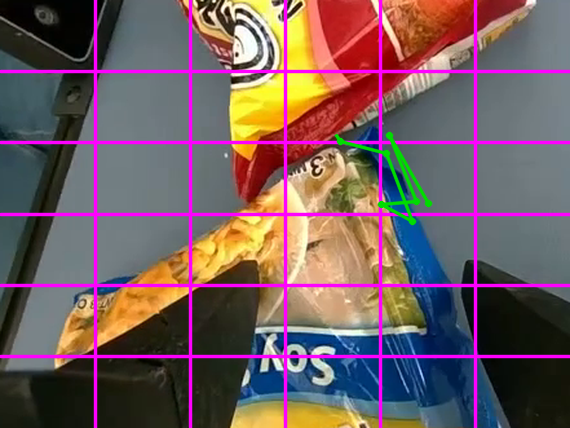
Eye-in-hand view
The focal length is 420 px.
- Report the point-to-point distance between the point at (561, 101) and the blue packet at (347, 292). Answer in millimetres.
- 87 millimeters
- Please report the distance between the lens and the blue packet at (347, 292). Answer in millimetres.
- 102 millimeters
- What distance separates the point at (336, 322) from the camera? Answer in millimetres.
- 102 millimeters
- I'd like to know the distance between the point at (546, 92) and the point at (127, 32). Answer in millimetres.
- 184 millimeters
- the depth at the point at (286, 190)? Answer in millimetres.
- 114 millimeters
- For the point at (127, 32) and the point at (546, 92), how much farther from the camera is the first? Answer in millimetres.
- 89 millimeters
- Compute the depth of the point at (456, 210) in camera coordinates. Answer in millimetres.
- 124 millimeters
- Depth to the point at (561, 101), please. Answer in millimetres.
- 117 millimeters
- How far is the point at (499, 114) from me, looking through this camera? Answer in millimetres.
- 125 millimeters
